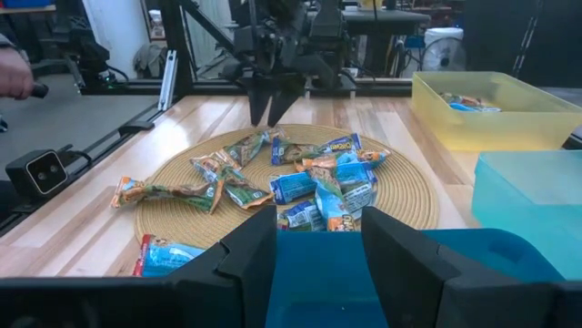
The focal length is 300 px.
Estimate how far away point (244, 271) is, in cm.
6.2
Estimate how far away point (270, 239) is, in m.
0.09
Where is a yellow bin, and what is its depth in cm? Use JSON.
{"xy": [536, 122], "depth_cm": 43.1}
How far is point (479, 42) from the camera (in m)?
2.80
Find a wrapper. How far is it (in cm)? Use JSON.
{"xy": [134, 190], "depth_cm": 34.6}
